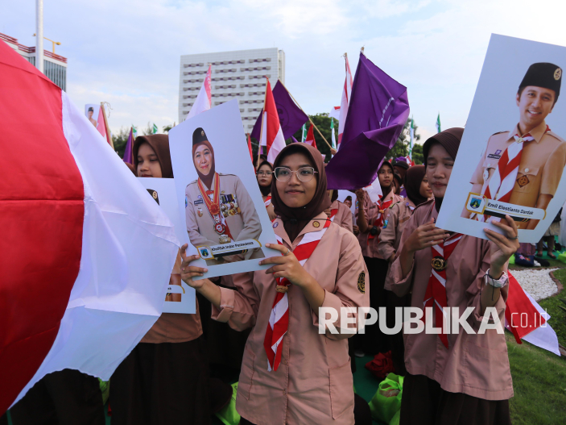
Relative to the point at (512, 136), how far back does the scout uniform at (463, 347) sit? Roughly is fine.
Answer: 0.2 metres
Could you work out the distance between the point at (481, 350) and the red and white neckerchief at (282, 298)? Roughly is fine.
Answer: 0.6 metres
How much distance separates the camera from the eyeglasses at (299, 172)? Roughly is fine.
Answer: 1.3 metres
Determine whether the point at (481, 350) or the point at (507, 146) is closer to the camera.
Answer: The point at (507, 146)
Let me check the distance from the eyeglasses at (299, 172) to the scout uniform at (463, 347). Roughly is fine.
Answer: 0.7 metres
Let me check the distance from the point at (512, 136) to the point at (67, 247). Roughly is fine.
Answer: 0.9 metres
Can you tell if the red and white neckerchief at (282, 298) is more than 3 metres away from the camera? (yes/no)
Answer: No
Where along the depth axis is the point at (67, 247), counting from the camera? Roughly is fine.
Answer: 0.7 metres
